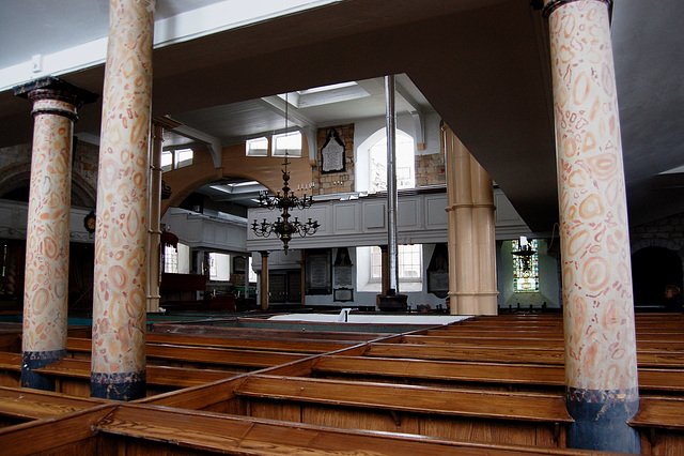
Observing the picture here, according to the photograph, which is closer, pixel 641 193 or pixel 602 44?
pixel 602 44

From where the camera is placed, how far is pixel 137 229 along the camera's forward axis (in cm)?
304

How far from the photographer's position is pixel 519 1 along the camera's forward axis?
3025mm

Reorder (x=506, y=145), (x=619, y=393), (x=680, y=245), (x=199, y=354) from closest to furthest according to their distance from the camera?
1. (x=619, y=393)
2. (x=199, y=354)
3. (x=506, y=145)
4. (x=680, y=245)

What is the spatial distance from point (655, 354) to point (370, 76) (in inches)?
105

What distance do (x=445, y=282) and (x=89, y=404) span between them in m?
14.2

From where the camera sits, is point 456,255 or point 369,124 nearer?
point 456,255

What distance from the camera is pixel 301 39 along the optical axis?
139 inches

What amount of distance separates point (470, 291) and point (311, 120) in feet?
35.8

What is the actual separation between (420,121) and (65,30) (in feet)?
43.2

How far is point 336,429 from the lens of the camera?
5.72 ft

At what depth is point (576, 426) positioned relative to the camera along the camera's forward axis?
6.68 feet

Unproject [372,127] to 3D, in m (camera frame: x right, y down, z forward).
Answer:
(0.96, -3.16, 17.22)

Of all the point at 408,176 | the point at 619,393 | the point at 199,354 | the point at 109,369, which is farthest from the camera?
the point at 408,176

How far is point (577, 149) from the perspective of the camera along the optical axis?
2.15 meters

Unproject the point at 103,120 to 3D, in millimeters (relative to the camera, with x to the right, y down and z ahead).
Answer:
(-1384, -622, 3160)

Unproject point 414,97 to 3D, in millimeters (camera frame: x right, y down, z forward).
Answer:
(2096, -3773, 15844)

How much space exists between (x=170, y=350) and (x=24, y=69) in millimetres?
2523

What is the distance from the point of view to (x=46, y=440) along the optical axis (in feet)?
5.73

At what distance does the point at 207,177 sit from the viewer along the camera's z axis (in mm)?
18938

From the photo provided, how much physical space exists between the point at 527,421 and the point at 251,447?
1079 millimetres

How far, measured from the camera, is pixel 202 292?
2161 cm
